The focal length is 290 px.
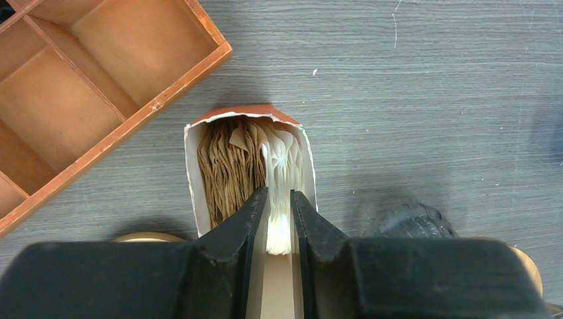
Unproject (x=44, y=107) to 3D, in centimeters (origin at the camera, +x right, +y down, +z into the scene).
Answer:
(-18.6, -4.2, 22.2)

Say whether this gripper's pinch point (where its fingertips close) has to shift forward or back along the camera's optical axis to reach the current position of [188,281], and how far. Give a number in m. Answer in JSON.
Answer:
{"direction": "back", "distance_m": 0.114}

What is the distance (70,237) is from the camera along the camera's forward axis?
0.25 m

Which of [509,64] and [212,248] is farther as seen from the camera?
[509,64]

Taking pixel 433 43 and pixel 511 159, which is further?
pixel 511 159

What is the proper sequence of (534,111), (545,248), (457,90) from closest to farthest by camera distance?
1. (457,90)
2. (534,111)
3. (545,248)

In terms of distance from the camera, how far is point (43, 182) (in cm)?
21.4

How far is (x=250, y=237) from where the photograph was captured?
0.276 feet

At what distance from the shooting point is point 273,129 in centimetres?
16.3

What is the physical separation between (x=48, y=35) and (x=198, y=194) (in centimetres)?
14.3

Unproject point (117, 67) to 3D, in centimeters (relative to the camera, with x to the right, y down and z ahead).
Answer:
(-12.9, -7.4, 22.5)

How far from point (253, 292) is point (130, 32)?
0.23 metres

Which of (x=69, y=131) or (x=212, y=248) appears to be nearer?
(x=212, y=248)

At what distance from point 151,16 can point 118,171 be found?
0.13 m

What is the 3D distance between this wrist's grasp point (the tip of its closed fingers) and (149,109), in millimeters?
112

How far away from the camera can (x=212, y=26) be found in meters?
0.19

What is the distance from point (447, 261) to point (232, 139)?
0.13m

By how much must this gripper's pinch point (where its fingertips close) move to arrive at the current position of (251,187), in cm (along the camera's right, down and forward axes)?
(-1.4, -0.4, 0.4)

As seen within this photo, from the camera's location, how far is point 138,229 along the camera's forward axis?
0.26 metres

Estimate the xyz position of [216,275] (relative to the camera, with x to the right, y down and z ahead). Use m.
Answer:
(-0.011, 0.018, 0.046)

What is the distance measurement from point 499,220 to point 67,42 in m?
0.45

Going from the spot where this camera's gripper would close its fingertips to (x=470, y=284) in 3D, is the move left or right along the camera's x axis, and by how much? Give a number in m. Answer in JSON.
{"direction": "right", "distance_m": 0.023}

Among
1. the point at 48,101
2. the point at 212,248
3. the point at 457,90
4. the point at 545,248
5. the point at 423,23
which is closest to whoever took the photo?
the point at 212,248

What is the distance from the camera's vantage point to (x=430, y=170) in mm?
300

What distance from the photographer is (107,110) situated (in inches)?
9.05

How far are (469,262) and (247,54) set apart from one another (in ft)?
0.78

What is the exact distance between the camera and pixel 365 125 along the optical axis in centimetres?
27.6
